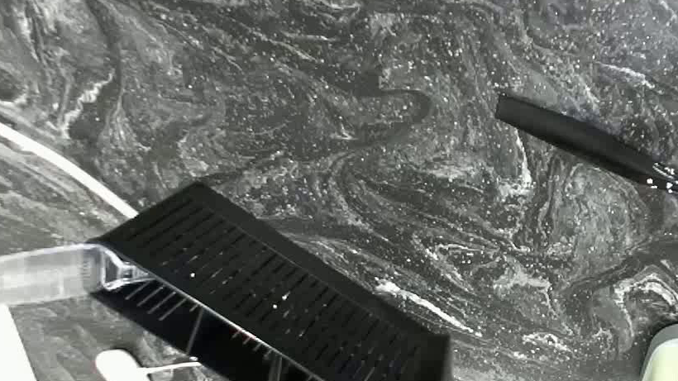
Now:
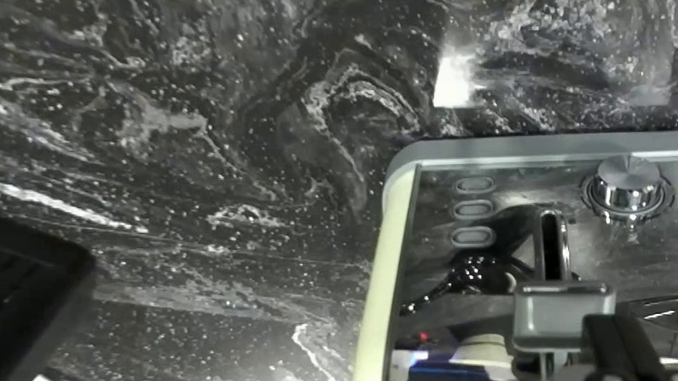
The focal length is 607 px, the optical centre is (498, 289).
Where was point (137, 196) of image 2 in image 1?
[486, 315]
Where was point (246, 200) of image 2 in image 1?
[552, 331]
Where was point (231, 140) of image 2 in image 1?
[560, 297]
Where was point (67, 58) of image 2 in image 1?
[487, 240]
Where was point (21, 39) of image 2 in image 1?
[468, 227]
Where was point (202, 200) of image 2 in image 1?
[525, 326]
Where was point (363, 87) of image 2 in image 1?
[655, 286]
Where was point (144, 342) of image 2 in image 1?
out of view
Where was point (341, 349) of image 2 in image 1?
out of view
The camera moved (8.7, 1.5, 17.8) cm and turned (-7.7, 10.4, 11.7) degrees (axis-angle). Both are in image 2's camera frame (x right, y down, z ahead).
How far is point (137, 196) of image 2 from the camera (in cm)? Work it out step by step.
In image 1: (486, 315)
Lens distortion: small
With the camera's turn undone = (486, 315) rotated by (7.7, -10.4, -11.7) degrees = (372, 247)
Shift in x = 372 - 137 = 235 px
Pixels from centre = 372 - 498 = -126 px
Depth = (focal length * move right - pixels from centre * move ahead) / shift = (607 * 8.7 - (-126) * 17.8) / 235 = (5280.9 - (-2242.8)) / 235 = 7523.7 / 235 = 32.0 cm
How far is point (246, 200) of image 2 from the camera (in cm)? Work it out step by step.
In image 1: (552, 331)
Lens distortion: small
With the camera's turn undone = (552, 331) rotated by (7.7, -10.4, -11.7) degrees = (441, 249)
Shift in x = 441 - 246 = 195 px
Pixels from centre = 441 - 498 = -57 px
Depth = (focal length * move right - pixels from centre * move ahead) / shift = (607 * 8.7 - (-57) * 17.8) / 195 = (5280.9 - (-1014.6)) / 195 = 6295.5 / 195 = 32.3 cm
